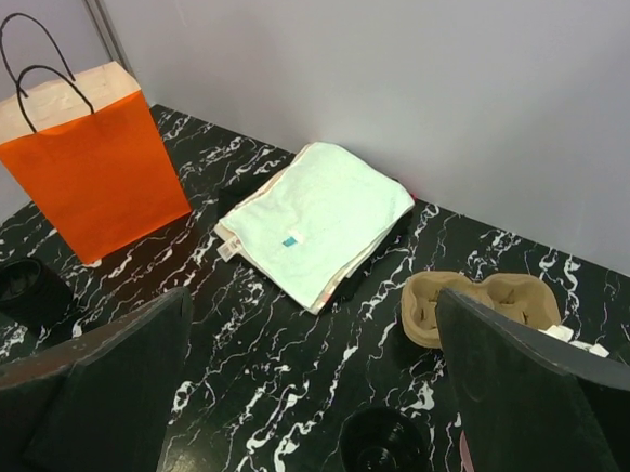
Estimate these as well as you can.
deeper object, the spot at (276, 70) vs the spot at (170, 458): The spot at (276, 70)
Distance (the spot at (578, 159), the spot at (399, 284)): 32.3 centimetres
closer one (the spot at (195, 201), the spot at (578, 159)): The spot at (578, 159)
